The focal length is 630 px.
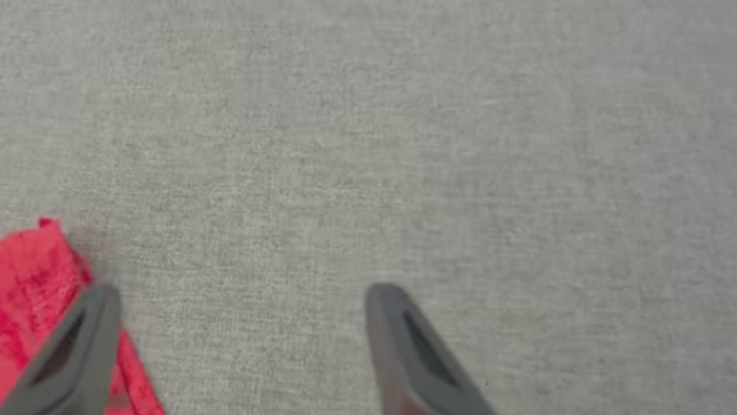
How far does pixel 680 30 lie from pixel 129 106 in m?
0.211

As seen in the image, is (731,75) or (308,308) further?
(731,75)

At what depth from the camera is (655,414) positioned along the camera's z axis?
17.4 centimetres

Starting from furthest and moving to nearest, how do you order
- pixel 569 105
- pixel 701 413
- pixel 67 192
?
pixel 569 105 > pixel 67 192 > pixel 701 413

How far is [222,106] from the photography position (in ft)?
0.760

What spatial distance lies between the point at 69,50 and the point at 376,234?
158 mm

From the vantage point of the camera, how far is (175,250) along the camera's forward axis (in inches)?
7.59

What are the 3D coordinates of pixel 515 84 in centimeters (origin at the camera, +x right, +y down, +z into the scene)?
(5.1, -4.3, 24.4)

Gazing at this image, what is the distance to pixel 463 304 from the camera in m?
0.188

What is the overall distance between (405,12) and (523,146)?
0.082 meters

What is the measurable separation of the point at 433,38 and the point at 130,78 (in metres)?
0.120

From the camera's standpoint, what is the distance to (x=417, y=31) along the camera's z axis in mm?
261

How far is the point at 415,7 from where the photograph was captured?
0.271 m

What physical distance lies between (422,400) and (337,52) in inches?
7.48

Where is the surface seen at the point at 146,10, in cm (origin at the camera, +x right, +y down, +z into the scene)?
(-9.7, -8.8, 27.0)

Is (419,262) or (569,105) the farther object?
(569,105)

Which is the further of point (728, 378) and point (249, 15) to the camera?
point (249, 15)

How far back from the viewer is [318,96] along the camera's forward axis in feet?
0.775

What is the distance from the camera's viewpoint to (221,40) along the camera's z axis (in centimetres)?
25.6

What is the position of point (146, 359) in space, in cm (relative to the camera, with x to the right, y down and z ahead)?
(-6.4, 4.4, 17.1)

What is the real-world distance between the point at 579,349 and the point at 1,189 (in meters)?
0.195

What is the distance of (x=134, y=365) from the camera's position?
0.548 ft

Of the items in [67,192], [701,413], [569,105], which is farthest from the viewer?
[569,105]
